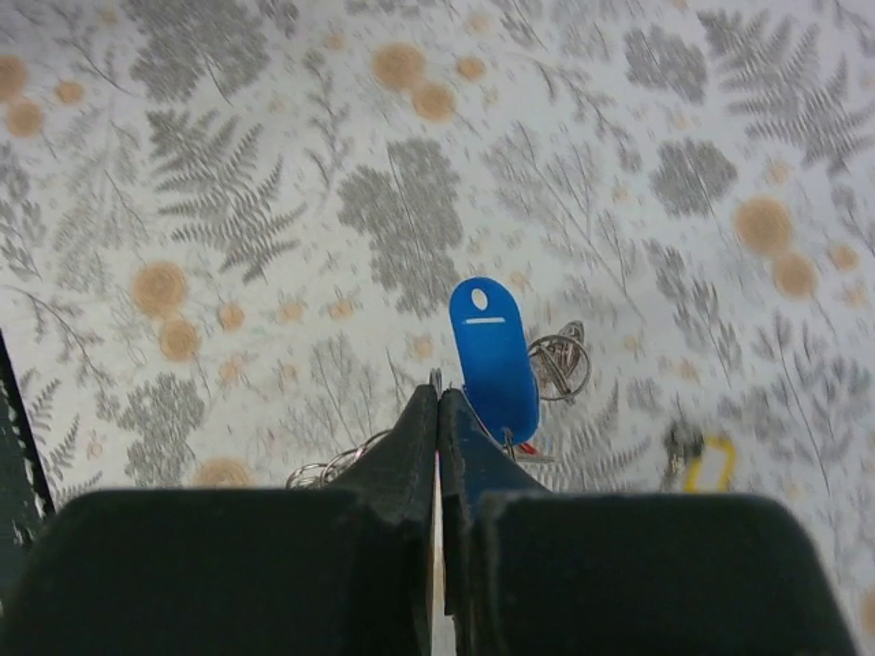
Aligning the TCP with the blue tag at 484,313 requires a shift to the right.
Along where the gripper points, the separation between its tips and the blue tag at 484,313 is 1.7 cm.
